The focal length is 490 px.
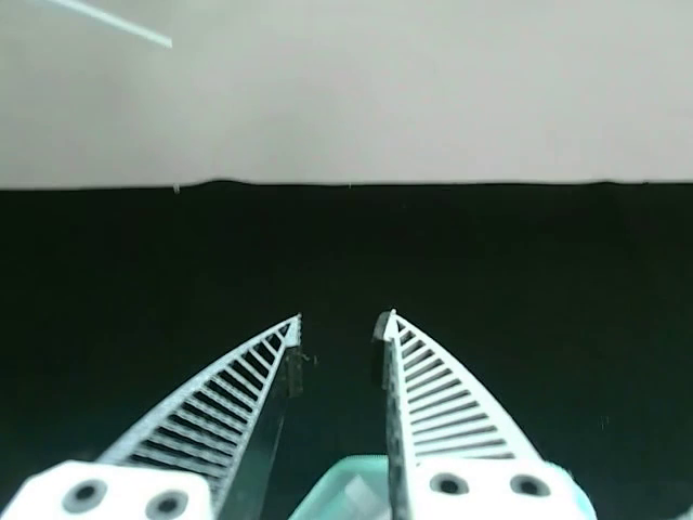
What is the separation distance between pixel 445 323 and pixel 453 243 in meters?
0.093

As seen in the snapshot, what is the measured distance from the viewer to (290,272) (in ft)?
1.514

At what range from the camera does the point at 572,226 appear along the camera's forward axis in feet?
1.590

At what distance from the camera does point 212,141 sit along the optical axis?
17.81 inches

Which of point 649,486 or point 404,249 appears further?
point 404,249

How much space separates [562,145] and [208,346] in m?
0.379

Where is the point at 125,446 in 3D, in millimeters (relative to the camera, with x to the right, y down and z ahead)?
(-39, 33, 88)

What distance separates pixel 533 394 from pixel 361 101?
278 millimetres

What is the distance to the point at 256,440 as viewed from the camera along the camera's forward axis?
10.2 cm

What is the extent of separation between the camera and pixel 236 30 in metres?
0.371

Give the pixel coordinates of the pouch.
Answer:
[353,491]

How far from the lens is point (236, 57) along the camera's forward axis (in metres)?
0.388

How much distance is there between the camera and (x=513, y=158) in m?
0.486

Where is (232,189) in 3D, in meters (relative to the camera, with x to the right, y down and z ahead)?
(-0.116, -0.078, 0.499)

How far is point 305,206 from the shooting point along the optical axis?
511mm

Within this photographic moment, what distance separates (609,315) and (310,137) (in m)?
0.306

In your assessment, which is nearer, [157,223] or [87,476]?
[87,476]

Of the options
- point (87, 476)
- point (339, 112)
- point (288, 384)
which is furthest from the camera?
point (339, 112)
